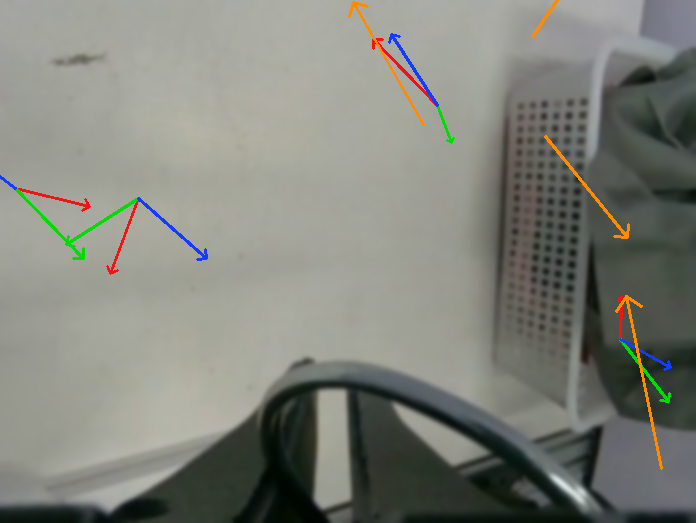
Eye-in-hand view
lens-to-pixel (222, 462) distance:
0.090 m
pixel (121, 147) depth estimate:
0.362 m
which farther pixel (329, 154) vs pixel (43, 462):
pixel (329, 154)
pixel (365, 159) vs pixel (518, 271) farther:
pixel (518, 271)
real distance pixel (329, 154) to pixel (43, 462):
0.267 m
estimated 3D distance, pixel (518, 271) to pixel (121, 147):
0.400 m
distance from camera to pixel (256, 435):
0.101 m
